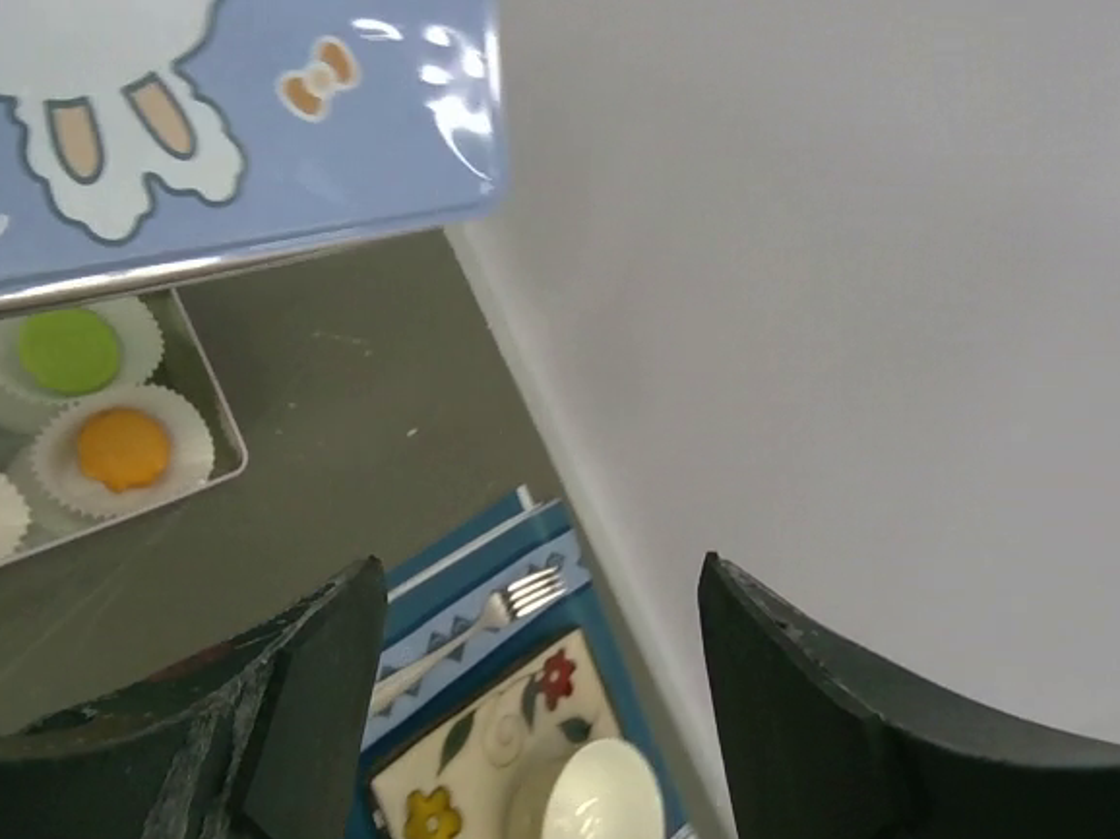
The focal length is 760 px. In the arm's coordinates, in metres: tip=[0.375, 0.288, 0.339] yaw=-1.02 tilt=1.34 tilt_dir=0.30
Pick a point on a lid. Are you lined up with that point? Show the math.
Lid: pixel (185, 136)
Going straight down, the gripper lands at: (56, 674)
Offset right in the image ≈ -0.068 m (measured parallel to the ground, though from here the point appears right of the landing spot)
Offset up in the image ≈ 0.088 m
Image right, in the arm's axes = (cos(yaw), sin(yaw)) = (cos(-1.02), sin(-1.02)) = (0.523, -0.852)
Image up, in the arm's axes = (-sin(yaw), cos(yaw)) = (0.852, 0.523)
Move = offset right × image right + offset up × image up = -0.068 × (0.523, -0.852) + 0.088 × (0.852, 0.523) = (0.039, 0.104) m
New position = tip + move = (0.375, 0.288) + (0.039, 0.104) = (0.414, 0.392) m
Length of the move = √(0.039² + 0.104²) = 0.111 m
Lined up (within 0.02 m)? 0.111 ≥ 0.02, so no
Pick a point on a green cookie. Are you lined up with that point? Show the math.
Green cookie: pixel (68, 347)
Going straight down, the gripper lands at: (56, 674)
Offset right in the image ≈ -0.032 m
Offset up in the image ≈ 0.153 m
Image right, in the arm's axes = (cos(yaw), sin(yaw)) = (cos(-1.02), sin(-1.02)) = (0.523, -0.852)
Image up, in the arm's axes = (-sin(yaw), cos(yaw)) = (0.852, 0.523)
Move = offset right × image right + offset up × image up = -0.032 × (0.523, -0.852) + 0.153 × (0.852, 0.523) = (0.114, 0.107) m
New position = tip + move = (0.375, 0.288) + (0.114, 0.107) = (0.489, 0.395) m
Length of the move = √(0.114² + 0.107²) = 0.156 m
Lined up (within 0.02 m)? 0.156 ≥ 0.02, so no
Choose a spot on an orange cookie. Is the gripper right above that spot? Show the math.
Orange cookie: pixel (124, 444)
Going straight down, the gripper lands at: (56, 674)
Offset right in the image ≈ 0.001 m
Offset up in the image ≈ 0.111 m
Image right, in the arm's axes = (cos(yaw), sin(yaw)) = (cos(-1.02), sin(-1.02)) = (0.523, -0.852)
Image up, in the arm's axes = (-sin(yaw), cos(yaw)) = (0.852, 0.523)
Move = offset right × image right + offset up × image up = 0.001 × (0.523, -0.852) + 0.111 × (0.852, 0.523) = (0.095, 0.057) m
New position = tip + move = (0.375, 0.288) + (0.095, 0.057) = (0.470, 0.345) m
Length of the move = √(0.095² + 0.057²) = 0.111 m
Lined up (within 0.02 m)? 0.111 ≥ 0.02, so no
